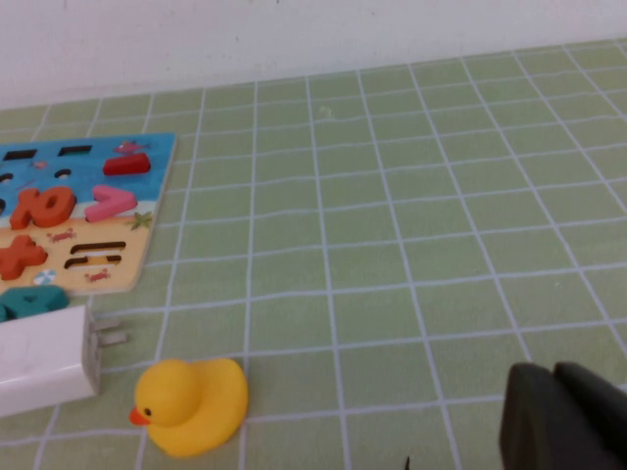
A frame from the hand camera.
1. At what distance from the camera does the white charger at 44,361 appear? Roughly is fine.
~10 in.
2. At what distance from the camera does the spot at 375,16 appear? Roughly is fine.
~18 in.
3. At what distance from the camera does the rubber duck at 191,403 appear? Roughly is fine.
~10 in.
4. At what distance from the camera does the spot at 131,180 appear? Roughly is fine.
~15 in.
5. At what distance from the camera does the spot at 181,450 appear? Roughly is fine.
~10 in.
6. At what distance from the camera does the spot at 407,195 appear? Roughly is fine.
~14 in.
7. Along the viewing direction, how far away is the spot at 260,268? Roughly is fine.
~13 in.
